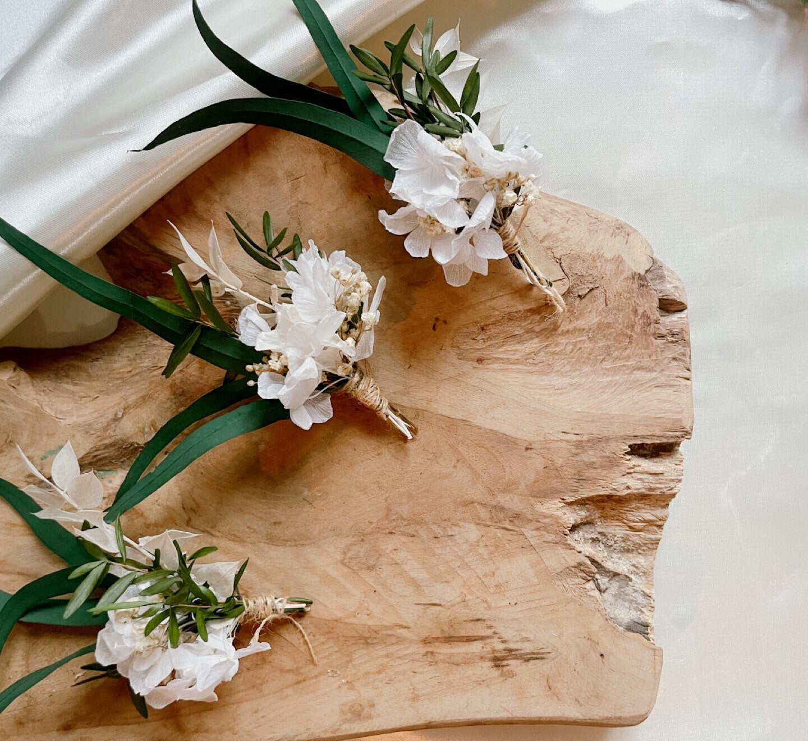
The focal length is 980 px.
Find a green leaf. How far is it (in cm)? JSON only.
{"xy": [291, 121], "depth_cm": 37.3}
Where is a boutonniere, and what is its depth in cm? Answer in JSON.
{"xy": [295, 321], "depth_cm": 34.9}
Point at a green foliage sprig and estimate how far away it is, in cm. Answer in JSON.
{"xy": [427, 86], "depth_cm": 36.6}
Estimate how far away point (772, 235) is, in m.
0.46
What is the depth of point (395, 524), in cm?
38.9
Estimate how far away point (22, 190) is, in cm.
38.4
